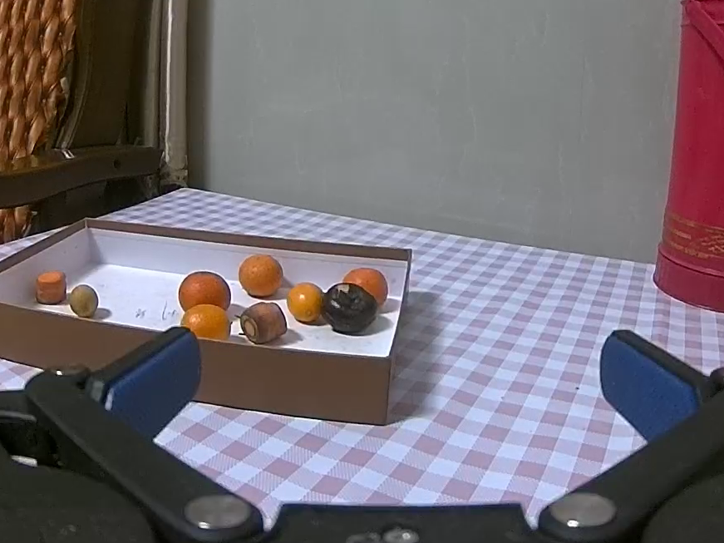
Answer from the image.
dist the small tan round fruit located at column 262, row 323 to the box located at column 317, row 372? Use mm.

104 mm

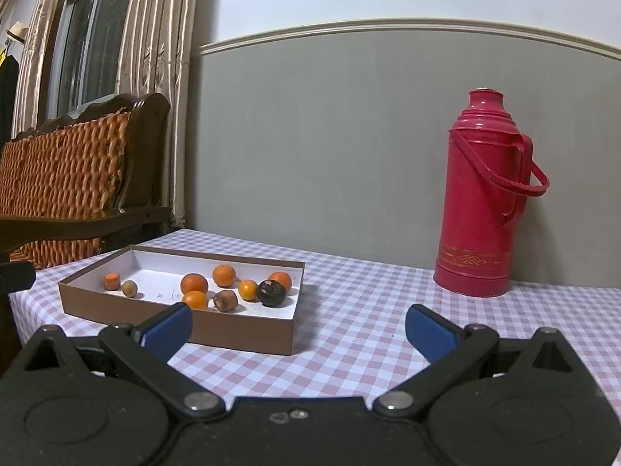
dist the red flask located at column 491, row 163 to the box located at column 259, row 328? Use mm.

440 mm

